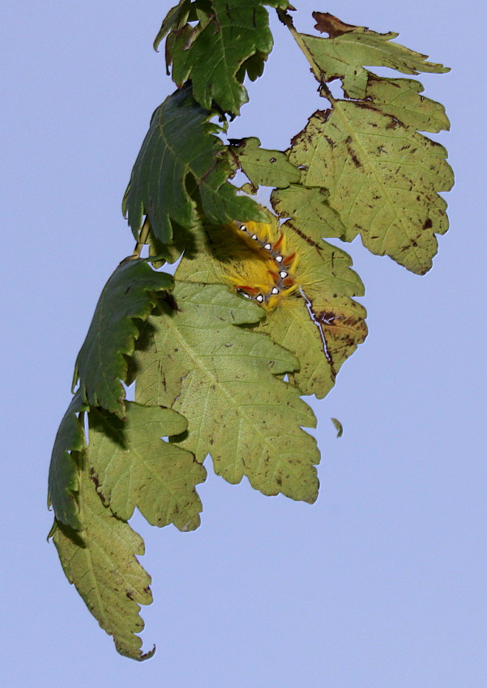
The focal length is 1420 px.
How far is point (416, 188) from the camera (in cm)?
42.0
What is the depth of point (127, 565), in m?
0.414
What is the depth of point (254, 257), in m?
0.423
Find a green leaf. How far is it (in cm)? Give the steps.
Position in the image: (229, 390)
Edges: (166, 304), (309, 502)
Size in pixels = √((309 - 166)² + (502 - 304)²) = 244 px
Physical size ≈ 7.0 cm
Distance = focal length × physical size / size in pixels = 1420 × 7.0 / 244 = 40.7 cm
